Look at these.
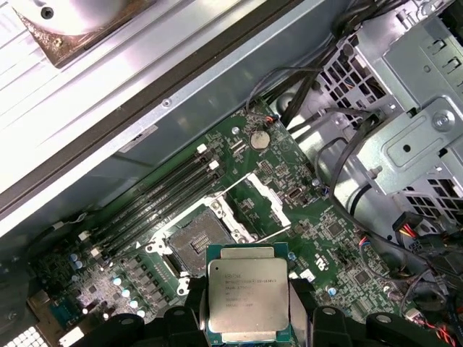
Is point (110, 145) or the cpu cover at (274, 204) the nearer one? point (110, 145)
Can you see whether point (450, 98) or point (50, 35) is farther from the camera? point (50, 35)
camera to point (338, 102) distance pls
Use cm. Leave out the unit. 30.5
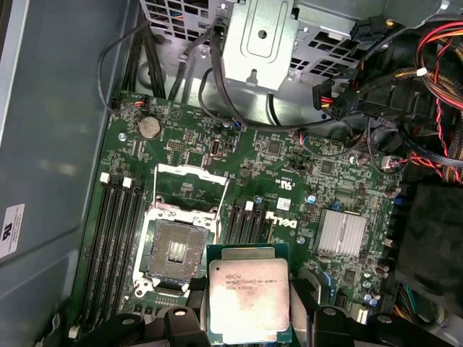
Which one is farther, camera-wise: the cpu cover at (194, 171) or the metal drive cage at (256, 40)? cpu cover
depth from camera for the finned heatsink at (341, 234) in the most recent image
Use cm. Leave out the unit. 28.8
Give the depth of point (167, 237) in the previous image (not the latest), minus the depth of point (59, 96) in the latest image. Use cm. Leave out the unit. 11.8
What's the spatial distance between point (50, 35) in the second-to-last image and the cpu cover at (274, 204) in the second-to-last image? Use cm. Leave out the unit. 31.3
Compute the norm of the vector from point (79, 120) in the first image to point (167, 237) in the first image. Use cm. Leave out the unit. 16.8
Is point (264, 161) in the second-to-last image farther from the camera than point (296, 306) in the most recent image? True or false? true
